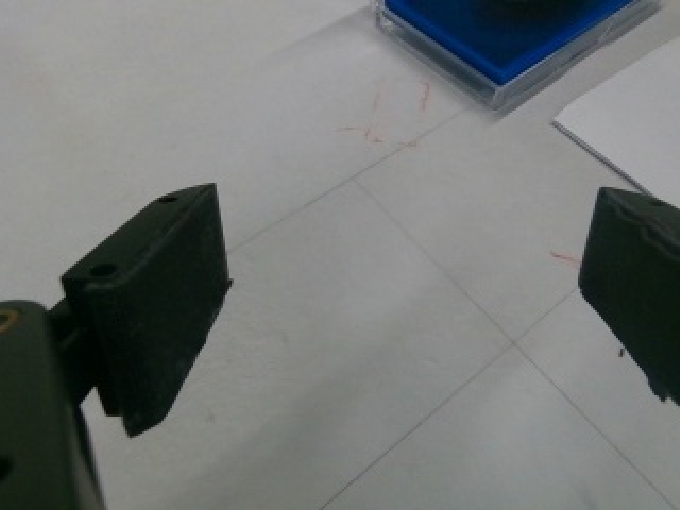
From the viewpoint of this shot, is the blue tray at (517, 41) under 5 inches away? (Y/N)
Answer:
N
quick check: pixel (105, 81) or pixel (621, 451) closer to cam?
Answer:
Pixel (621, 451) sits closer.
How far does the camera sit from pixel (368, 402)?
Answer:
The camera is 5.8 inches from pixel (368, 402).
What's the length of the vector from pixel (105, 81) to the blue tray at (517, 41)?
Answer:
I'd say 7.8 inches.
